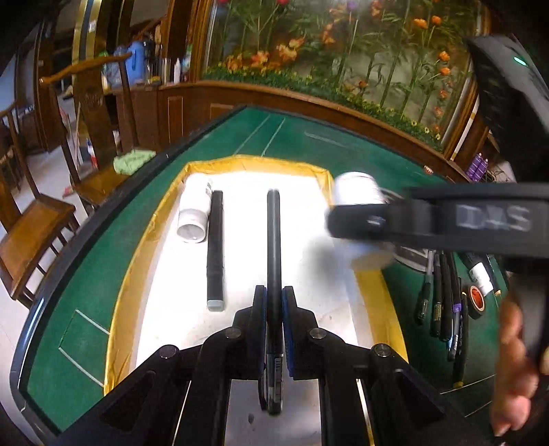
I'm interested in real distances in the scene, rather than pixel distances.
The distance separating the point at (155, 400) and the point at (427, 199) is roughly 0.10 meters.
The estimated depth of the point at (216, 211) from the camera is 0.21 meters.
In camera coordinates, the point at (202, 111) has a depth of 1.16 meters.
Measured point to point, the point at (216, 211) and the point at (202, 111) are 1.30 meters apart.
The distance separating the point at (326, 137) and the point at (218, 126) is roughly 0.27 meters.
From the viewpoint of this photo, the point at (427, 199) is 0.05 meters away.
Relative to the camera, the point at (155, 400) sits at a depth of 0.04 meters.
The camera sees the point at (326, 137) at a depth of 0.49 meters.
